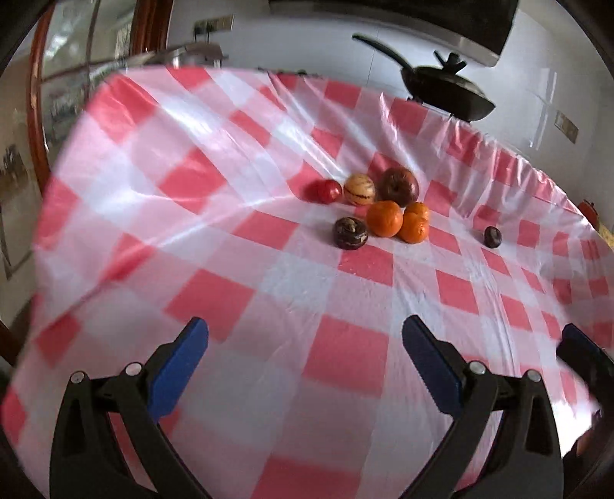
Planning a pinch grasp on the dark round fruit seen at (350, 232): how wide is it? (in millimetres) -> 38mm.
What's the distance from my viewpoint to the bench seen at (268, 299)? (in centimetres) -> 18.4cm.
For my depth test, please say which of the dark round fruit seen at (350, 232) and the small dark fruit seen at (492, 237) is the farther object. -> The small dark fruit.
